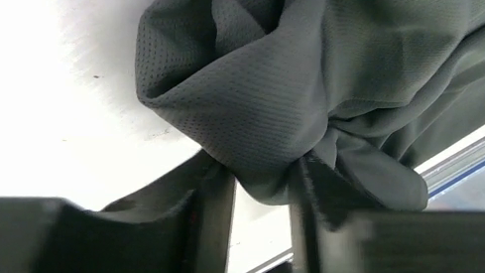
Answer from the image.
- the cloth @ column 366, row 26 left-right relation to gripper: right
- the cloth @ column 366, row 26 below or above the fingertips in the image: above
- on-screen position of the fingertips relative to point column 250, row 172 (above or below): above
